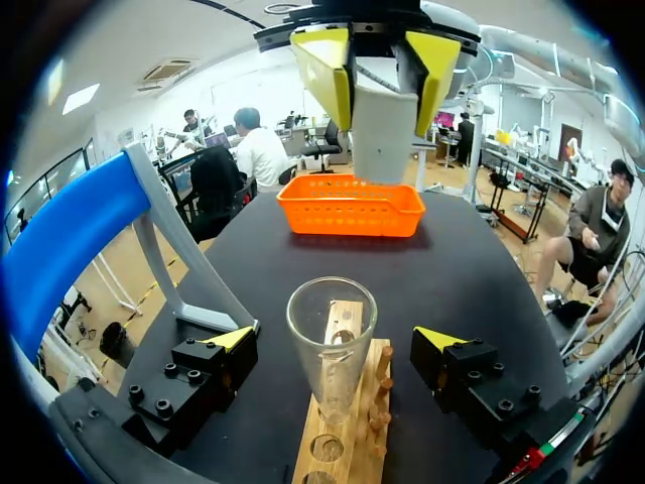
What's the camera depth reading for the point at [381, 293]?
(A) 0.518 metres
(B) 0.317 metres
B
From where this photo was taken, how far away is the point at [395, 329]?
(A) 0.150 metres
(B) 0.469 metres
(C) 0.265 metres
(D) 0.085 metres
C
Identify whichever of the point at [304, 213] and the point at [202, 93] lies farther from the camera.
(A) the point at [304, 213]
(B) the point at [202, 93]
B
